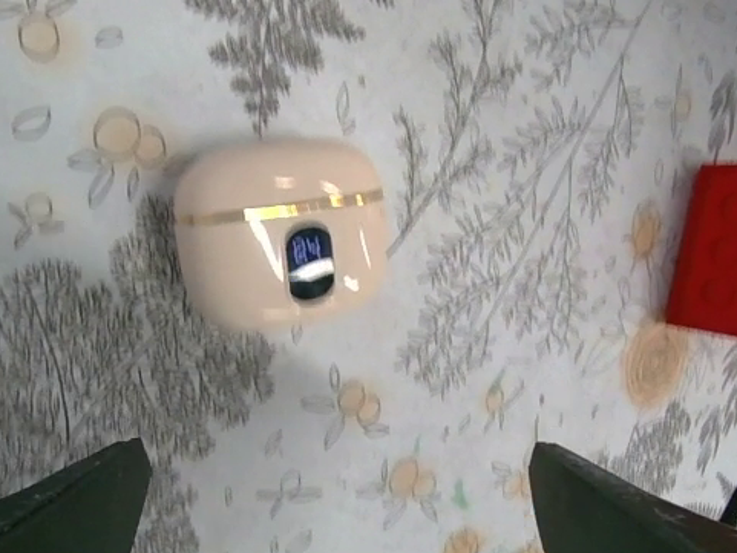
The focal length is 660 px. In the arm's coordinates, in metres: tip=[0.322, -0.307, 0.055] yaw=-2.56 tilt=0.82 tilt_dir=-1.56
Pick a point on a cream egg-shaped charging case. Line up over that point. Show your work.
Cream egg-shaped charging case: pixel (279, 207)
Going straight down, the gripper lands at: (259, 413)
Error right in the picture ≈ -0.004 m
Error up in the picture ≈ 0.055 m
Picture right, in the arm's axes = (cos(yaw), sin(yaw)) = (cos(-2.56), sin(-2.56)) = (-0.836, -0.549)
Picture up, in the arm's axes = (-sin(yaw), cos(yaw)) = (0.549, -0.836)
Move = error right · picture right + error up · picture up = -0.004 · (-0.836, -0.549) + 0.055 · (0.549, -0.836) = (0.034, -0.044) m
New position = tip + move = (0.322, -0.307) + (0.034, -0.044) = (0.356, -0.351) m
Length of the move = √(0.034² + (-0.044)²) = 0.056 m
Lined up already (within 0.02 m)? 0.056 ≥ 0.02, so no
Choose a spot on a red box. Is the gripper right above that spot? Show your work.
Red box: pixel (730, 299)
Going straight down, the gripper lands at: (259, 413)
Error right in the picture ≈ 0.177 m
Error up in the picture ≈ 0.026 m
Picture right, in the arm's axes = (cos(yaw), sin(yaw)) = (cos(-2.56), sin(-2.56)) = (-0.836, -0.549)
Picture up, in the arm's axes = (-sin(yaw), cos(yaw)) = (0.549, -0.836)
Move = error right · picture right + error up · picture up = 0.177 · (-0.836, -0.549) + 0.026 · (0.549, -0.836) = (-0.134, -0.119) m
New position = tip + move = (0.322, -0.307) + (-0.134, -0.119) = (0.188, -0.426) m
Length of the move = √((-0.134)² + (-0.119)²) = 0.179 m
Lined up (within 0.02 m)? 0.179 ≥ 0.02, so no
